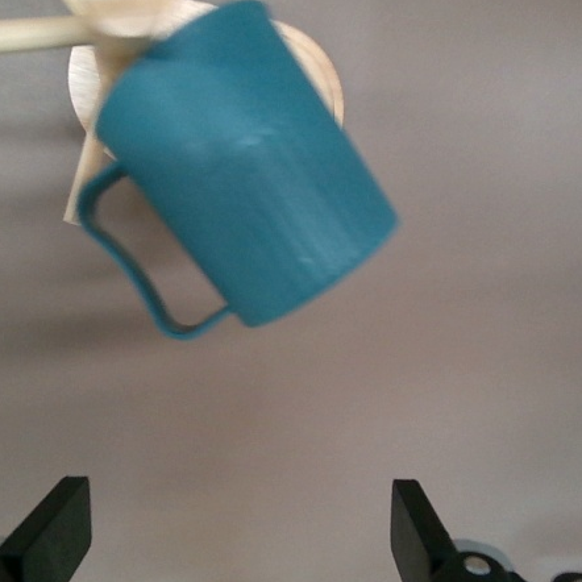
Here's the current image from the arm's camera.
- how far left-right is the cup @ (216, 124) relative to the hand
- About 0.8cm left.
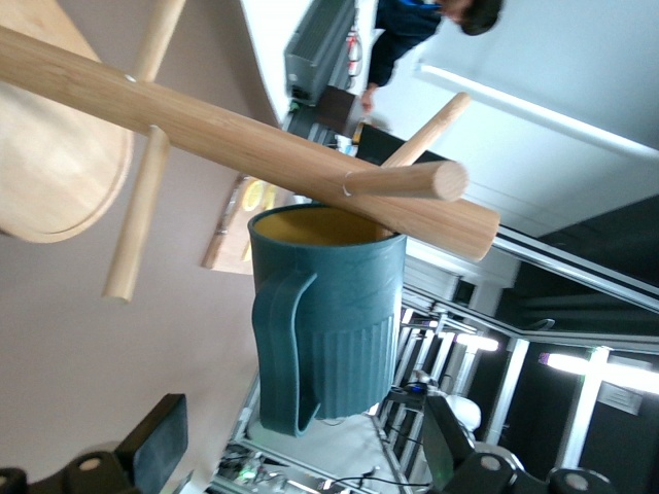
- how far left-right is the cup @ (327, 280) relative to the hand
- About 0.8cm right.
